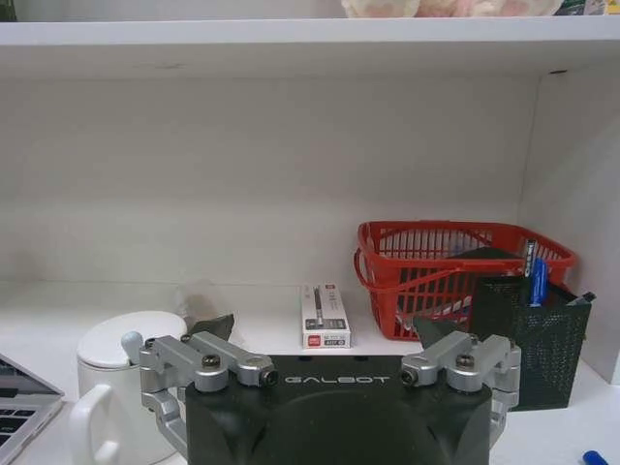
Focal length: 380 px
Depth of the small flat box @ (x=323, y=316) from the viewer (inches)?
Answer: 20 inches
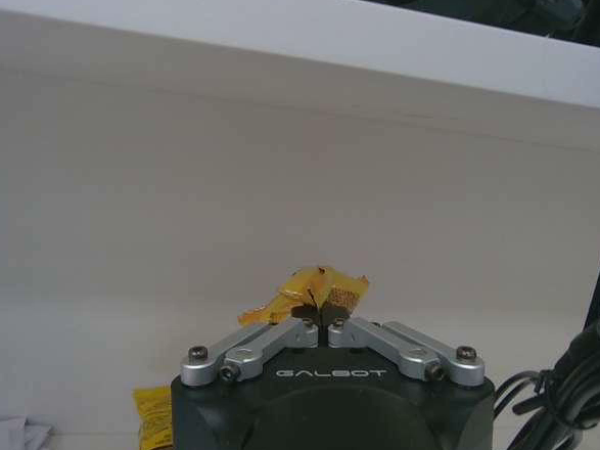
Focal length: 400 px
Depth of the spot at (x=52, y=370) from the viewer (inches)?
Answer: 15 inches
